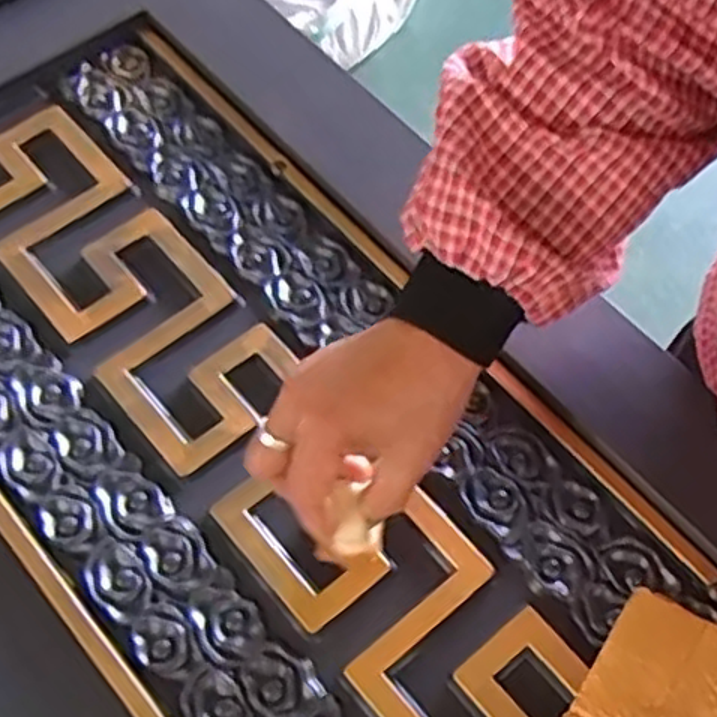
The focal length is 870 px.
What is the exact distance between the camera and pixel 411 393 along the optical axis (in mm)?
380

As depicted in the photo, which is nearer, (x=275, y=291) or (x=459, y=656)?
(x=459, y=656)

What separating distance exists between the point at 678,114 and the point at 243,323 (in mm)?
279

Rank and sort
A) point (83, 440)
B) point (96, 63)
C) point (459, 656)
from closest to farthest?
point (459, 656)
point (83, 440)
point (96, 63)

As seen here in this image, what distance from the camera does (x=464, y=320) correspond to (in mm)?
399

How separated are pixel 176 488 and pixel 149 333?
0.323 ft

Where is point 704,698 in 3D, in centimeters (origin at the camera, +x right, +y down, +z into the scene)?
(12.9, 12.7, 30.2)

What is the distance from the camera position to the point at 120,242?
56.8 centimetres

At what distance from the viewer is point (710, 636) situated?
1.022 ft

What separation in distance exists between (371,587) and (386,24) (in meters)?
1.424

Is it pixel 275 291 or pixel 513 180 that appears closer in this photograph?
pixel 513 180

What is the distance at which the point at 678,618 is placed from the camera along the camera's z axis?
31.8 centimetres

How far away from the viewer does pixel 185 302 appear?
548mm

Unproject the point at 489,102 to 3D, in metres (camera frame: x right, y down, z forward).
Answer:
(0.056, -0.106, 0.374)

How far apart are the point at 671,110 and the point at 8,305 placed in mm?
396

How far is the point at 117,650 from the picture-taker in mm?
444

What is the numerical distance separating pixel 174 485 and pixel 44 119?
273 millimetres

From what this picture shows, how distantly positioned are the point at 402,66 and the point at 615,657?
1.579 m

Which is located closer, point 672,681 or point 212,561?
point 672,681

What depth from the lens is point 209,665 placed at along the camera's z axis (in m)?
0.437

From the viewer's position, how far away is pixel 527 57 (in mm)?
375

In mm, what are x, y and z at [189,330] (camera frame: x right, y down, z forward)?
(-97, -14, 535)

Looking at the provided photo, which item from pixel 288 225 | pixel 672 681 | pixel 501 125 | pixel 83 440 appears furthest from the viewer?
pixel 288 225
